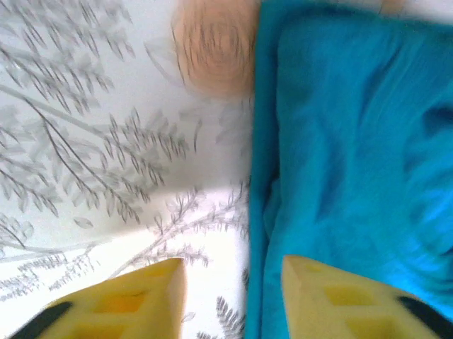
Pointing the TCP at the blue cloth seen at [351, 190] means moving it in the image up.
Aligning the TCP with the blue cloth requires a shift to the right.
Projected onto the approach axis, the distance from the fingertips to the blue cloth comes to 0.033 m.
